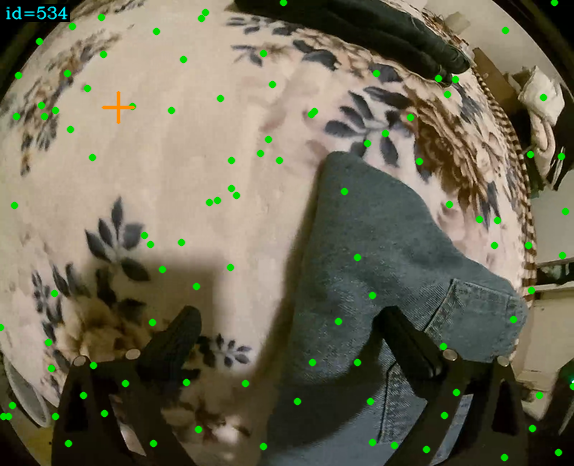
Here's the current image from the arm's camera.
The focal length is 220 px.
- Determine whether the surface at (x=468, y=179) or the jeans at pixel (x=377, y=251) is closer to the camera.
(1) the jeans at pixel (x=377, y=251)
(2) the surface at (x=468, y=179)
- (1) the jeans at pixel (x=377, y=251)
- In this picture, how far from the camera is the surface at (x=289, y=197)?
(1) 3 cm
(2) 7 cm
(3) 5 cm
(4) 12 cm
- (4) 12 cm
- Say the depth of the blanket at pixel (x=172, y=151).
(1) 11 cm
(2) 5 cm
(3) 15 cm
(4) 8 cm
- (1) 11 cm
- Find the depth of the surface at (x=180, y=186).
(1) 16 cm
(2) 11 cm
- (2) 11 cm
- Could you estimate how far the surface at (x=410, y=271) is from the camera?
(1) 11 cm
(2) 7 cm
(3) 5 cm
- (1) 11 cm
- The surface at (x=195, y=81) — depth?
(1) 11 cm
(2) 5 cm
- (1) 11 cm
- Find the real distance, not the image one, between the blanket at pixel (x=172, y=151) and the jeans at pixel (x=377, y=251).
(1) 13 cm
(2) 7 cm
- (1) 13 cm
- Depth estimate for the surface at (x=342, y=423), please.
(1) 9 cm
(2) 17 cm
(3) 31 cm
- (1) 9 cm
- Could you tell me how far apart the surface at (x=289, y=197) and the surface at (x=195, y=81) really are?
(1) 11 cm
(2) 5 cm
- (1) 11 cm
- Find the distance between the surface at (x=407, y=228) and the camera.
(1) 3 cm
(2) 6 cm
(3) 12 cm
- (3) 12 cm
